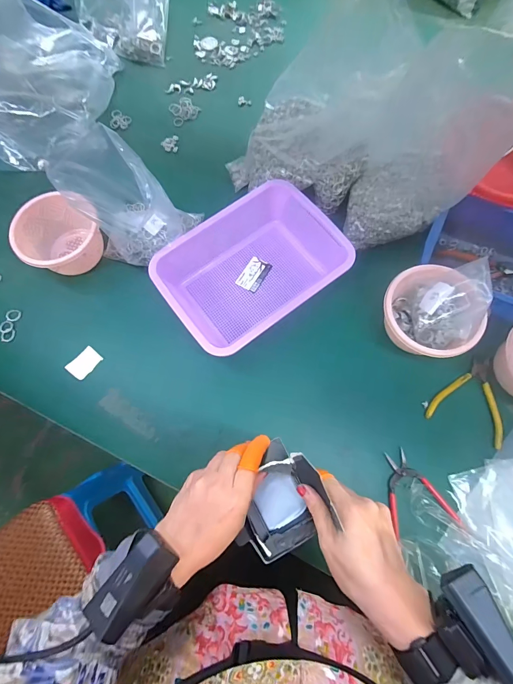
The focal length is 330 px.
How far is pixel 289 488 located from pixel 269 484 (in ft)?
0.072

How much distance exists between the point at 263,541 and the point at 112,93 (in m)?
0.950

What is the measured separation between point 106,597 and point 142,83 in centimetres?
97.1

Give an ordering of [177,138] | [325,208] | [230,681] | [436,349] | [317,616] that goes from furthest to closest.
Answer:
[177,138]
[325,208]
[436,349]
[317,616]
[230,681]

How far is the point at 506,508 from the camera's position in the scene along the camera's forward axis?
1.663 feet

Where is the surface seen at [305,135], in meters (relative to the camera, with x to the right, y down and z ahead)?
(0.093, -0.396, 0.634)

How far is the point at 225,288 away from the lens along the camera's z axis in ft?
2.054

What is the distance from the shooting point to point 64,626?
0.259m

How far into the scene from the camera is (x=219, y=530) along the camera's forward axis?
0.304m

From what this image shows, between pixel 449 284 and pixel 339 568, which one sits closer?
pixel 339 568

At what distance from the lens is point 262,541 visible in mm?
341

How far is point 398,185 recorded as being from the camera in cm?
60.9

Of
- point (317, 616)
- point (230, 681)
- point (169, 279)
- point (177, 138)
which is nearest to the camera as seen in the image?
point (230, 681)

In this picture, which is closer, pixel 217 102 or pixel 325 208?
pixel 325 208

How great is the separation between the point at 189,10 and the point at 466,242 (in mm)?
895

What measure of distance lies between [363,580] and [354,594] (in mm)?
15

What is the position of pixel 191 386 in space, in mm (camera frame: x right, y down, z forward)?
(-118, 81, 603)

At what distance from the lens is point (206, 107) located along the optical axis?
2.504 ft

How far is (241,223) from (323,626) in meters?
0.603

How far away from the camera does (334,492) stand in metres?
0.311

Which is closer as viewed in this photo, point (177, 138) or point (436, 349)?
point (436, 349)

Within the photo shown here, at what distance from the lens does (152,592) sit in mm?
258

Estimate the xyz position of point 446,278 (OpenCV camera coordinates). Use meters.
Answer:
(0.310, -0.104, 0.539)
